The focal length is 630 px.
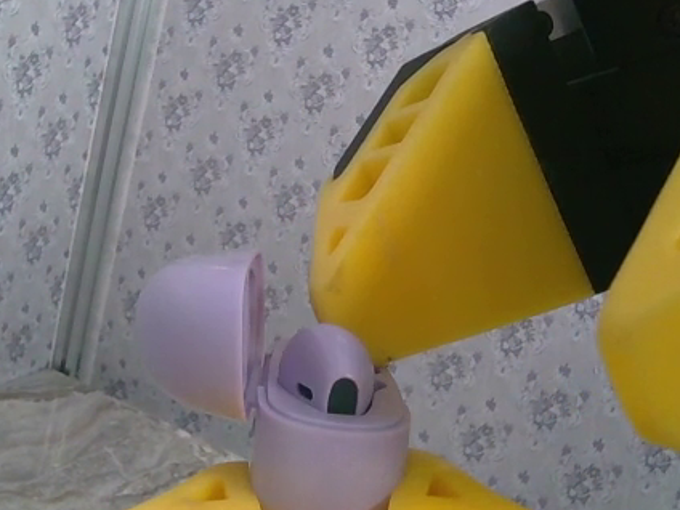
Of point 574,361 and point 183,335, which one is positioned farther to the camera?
point 574,361

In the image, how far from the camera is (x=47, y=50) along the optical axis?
0.669 m

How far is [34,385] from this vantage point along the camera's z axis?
743 mm

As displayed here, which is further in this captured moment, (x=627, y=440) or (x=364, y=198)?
(x=627, y=440)

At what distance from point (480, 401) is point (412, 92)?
24.68 inches

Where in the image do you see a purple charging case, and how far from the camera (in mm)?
(329, 477), 74 mm

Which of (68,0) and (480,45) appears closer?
(480,45)

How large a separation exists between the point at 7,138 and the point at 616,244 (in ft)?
2.210

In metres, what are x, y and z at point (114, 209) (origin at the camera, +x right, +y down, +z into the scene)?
(-0.295, -0.060, 0.811)

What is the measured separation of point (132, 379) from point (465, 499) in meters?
0.833

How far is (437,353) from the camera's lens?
28.07 inches

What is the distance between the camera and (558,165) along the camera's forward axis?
0.127m

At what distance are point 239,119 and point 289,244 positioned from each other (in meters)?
0.162

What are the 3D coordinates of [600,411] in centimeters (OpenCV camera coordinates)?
(27.3, 16.4, 66.8)

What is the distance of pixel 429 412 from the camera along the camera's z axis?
2.371 feet

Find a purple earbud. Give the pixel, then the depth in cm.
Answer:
(327, 371), 7.9 cm

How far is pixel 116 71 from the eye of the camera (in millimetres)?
770

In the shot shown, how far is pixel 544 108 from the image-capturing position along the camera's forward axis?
0.125m

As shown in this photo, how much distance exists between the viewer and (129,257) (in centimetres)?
82.2

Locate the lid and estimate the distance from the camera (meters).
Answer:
(198,335), 0.075 meters
